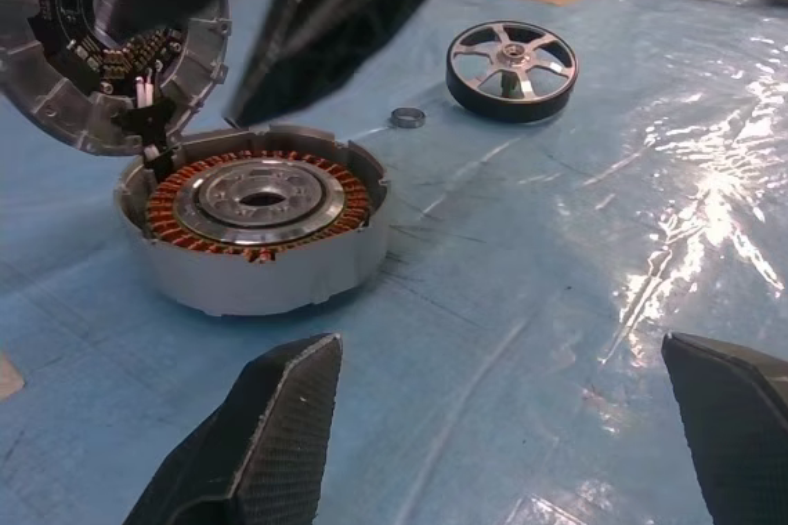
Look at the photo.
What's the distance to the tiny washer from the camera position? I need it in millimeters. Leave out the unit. 318
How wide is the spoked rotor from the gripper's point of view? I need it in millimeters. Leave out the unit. 81
